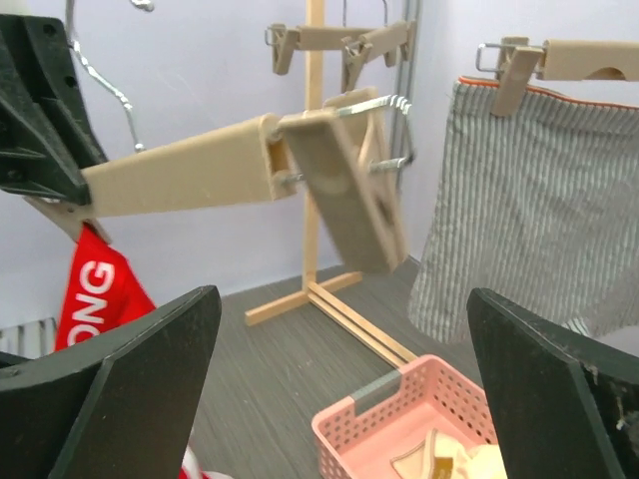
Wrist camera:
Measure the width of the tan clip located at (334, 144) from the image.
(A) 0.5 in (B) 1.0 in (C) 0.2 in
B
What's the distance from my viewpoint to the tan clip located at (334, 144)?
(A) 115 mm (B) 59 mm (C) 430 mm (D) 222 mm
A
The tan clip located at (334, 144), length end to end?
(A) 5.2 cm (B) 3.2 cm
A
